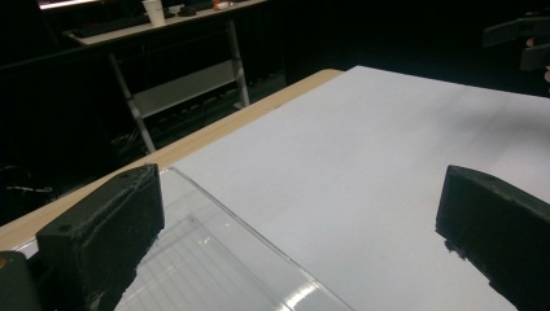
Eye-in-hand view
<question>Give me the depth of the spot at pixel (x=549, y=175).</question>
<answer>342 mm</answer>
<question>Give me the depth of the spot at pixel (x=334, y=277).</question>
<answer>270 mm</answer>
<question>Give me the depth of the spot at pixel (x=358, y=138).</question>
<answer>456 mm</answer>
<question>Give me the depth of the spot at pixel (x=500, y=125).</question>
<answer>438 mm</answer>
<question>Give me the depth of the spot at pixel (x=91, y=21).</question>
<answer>1500 mm</answer>
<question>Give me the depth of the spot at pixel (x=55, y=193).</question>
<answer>1394 mm</answer>
